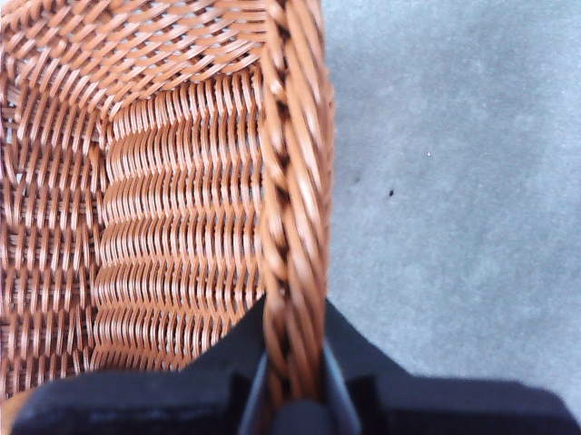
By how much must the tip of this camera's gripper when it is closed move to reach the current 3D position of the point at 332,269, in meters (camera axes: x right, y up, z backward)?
(0.023, -0.009, -0.131)

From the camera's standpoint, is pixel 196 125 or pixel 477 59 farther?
pixel 477 59

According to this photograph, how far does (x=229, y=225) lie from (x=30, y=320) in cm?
13.2

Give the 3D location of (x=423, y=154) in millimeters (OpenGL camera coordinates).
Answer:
(79, 39, -257)

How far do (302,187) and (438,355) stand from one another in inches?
7.22

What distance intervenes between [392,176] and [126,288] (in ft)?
0.57

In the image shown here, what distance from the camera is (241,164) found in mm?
205

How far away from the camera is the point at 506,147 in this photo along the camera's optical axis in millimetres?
241

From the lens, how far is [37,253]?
0.24 m

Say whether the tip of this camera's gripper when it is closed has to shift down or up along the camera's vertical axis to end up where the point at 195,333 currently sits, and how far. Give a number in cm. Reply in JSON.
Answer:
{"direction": "down", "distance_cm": 3.2}

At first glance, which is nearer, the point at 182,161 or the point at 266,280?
the point at 266,280

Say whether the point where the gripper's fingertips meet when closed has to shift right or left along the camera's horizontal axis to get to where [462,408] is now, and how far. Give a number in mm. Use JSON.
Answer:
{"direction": "right", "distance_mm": 22}

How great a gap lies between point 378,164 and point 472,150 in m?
0.06

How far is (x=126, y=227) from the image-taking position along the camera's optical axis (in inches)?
9.47

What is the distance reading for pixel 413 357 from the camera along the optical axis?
0.786ft

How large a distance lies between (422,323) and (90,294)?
201 mm

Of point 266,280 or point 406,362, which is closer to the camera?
point 266,280

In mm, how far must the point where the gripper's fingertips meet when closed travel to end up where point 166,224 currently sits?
116

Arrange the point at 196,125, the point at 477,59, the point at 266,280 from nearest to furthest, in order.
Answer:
the point at 266,280 < the point at 196,125 < the point at 477,59

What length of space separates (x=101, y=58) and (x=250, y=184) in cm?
11.0

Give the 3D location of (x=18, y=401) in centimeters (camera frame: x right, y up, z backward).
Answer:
(-13.9, -9.3, -20.3)

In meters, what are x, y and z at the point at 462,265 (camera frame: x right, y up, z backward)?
(0.096, -0.029, -0.238)

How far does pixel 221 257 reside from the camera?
200 mm

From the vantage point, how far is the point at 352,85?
281 mm

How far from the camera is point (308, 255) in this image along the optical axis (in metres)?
0.09

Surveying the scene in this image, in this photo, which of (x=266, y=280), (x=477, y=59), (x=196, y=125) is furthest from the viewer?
(x=477, y=59)

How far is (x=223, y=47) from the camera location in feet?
0.67
